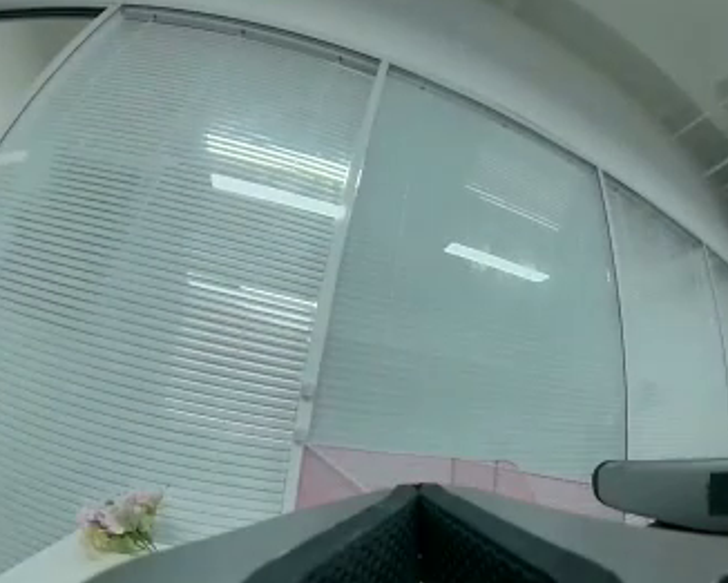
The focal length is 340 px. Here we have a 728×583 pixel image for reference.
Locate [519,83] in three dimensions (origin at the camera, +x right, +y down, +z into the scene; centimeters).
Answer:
(68.3, -97.3, 132.2)

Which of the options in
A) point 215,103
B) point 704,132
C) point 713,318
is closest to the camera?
point 215,103

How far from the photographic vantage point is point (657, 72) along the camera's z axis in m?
1.527

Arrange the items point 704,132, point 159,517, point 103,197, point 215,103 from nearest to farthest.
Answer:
point 159,517 < point 103,197 < point 215,103 < point 704,132

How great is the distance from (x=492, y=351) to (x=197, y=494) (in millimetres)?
786

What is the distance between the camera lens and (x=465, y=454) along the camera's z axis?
752 millimetres

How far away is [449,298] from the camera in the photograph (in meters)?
0.887

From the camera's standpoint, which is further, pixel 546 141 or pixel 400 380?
pixel 546 141

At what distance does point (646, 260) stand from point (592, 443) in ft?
2.985

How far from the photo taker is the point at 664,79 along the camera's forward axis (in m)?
1.537

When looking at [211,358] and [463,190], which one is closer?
[211,358]

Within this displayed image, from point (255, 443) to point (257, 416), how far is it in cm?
5.7

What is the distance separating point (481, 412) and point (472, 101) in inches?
44.70

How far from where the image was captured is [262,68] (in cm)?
101.8

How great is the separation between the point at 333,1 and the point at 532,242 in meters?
1.286

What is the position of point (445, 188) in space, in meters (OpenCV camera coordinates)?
(0.249, -0.325, 1.013)

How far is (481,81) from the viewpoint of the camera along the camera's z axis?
4.069 feet

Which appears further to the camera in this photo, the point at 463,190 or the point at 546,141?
the point at 546,141

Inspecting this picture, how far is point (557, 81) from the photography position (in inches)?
56.82

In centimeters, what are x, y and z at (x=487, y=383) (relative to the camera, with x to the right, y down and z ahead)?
(32.4, 24.3, 82.9)

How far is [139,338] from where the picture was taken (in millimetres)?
679

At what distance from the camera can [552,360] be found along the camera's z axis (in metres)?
0.898

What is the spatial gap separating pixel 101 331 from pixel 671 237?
2304 mm
